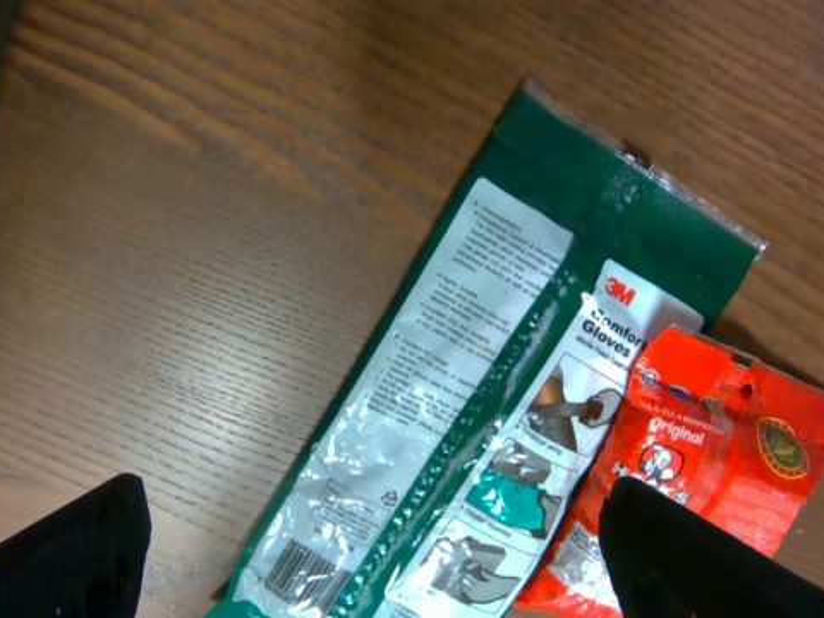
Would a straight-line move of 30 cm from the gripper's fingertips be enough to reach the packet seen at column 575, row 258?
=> Yes
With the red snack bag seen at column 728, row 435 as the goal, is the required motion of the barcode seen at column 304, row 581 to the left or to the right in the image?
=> Right
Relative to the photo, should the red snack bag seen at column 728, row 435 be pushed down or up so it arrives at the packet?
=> Up
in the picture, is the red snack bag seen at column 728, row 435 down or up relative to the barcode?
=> Up
